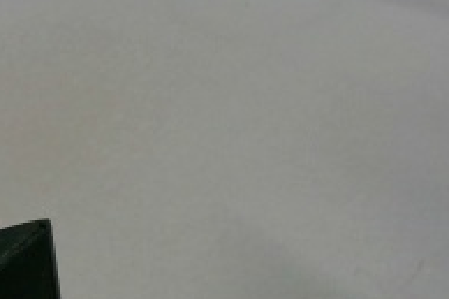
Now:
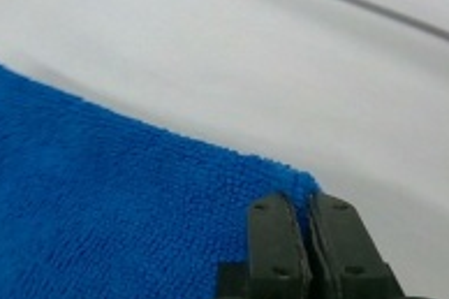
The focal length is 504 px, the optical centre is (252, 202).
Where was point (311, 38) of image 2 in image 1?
out of view
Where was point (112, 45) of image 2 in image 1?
out of view
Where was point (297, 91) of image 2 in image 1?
out of view
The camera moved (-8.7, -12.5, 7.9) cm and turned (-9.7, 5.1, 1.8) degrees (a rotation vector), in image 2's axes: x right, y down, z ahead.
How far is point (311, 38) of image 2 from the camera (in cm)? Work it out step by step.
Match in image 1: out of view, so can't triangulate
Depth ≈ 17.1 cm
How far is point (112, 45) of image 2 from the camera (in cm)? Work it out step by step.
Match in image 1: out of view, so can't triangulate
Depth ≈ 18.6 cm
